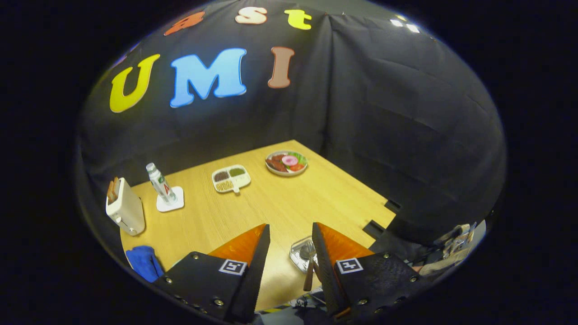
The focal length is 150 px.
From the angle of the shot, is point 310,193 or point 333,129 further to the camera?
point 333,129

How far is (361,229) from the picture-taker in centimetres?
42.3

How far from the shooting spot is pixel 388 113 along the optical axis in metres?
0.649

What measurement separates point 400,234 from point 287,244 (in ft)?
3.847

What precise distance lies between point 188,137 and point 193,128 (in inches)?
2.35

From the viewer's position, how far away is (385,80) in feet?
1.837

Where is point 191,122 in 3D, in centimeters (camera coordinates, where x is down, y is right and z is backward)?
(-25.9, -49.1, -56.7)

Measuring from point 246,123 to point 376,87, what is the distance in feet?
2.613

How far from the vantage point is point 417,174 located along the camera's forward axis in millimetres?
638

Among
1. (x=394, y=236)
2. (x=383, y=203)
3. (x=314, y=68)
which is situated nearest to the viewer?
(x=383, y=203)

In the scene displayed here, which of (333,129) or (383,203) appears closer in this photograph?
(383,203)

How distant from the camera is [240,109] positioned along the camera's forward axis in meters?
0.703

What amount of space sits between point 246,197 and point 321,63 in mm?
999

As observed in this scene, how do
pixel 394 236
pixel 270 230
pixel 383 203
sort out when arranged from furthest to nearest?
pixel 394 236 > pixel 383 203 > pixel 270 230

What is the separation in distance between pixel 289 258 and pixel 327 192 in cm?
35.2

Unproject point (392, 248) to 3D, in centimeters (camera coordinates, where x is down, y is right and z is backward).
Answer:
(90.4, 98.2, -99.8)

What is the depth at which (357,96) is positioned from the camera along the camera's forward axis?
2.368 feet

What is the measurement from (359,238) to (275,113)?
0.863 meters

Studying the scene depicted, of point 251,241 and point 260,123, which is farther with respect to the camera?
point 260,123

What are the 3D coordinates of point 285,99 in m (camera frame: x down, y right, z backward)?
(-0.496, -0.043, -0.837)

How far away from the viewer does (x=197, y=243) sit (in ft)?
1.074

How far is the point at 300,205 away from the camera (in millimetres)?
535

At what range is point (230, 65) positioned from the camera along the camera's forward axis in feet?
1.616
